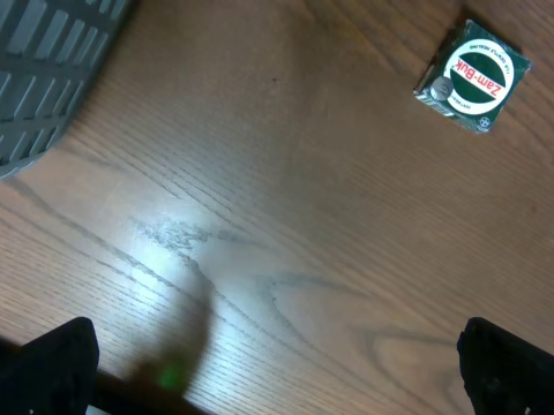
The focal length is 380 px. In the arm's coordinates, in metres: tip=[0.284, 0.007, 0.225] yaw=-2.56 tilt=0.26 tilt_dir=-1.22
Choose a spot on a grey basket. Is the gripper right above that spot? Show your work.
Grey basket: pixel (4, 57)
Where the gripper would land: (257, 191)
Error right in the picture ≈ -0.112 m
Error up in the picture ≈ 0.083 m
Picture right, in the arm's axes = (cos(yaw), sin(yaw)) = (cos(-2.56), sin(-2.56)) = (-0.836, -0.549)
Picture up, in the arm's axes = (-sin(yaw), cos(yaw)) = (0.549, -0.836)
Move = error right × picture right + error up × picture up = -0.112 × (-0.836, -0.549) + 0.083 × (0.549, -0.836) = (0.139, -0.008) m
New position = tip + move = (0.284, 0.007) + (0.139, -0.008) = (0.423, -0.001) m
Distance to move = √(0.139² + (-0.008)²) = 0.139 m
Lined up (within 0.02 m)? 0.139 ≥ 0.02, so no
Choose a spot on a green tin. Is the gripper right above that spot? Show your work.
Green tin: pixel (476, 70)
Where the gripper would land: (257, 191)
Error right in the picture ≈ 0.167 m
Error up in the picture ≈ 0.101 m
Picture right, in the arm's axes = (cos(yaw), sin(yaw)) = (cos(-2.56), sin(-2.56)) = (-0.836, -0.549)
Picture up, in the arm's axes = (-sin(yaw), cos(yaw)) = (0.549, -0.836)
Move = error right × picture right + error up × picture up = 0.167 × (-0.836, -0.549) + 0.101 × (0.549, -0.836) = (-0.084, -0.176) m
New position = tip + move = (0.284, 0.007) + (-0.084, -0.176) = (0.200, -0.169) m
Distance to move = √((-0.084)² + (-0.176)²) = 0.195 m
Lined up (within 0.02 m)? 0.195 ≥ 0.02, so no
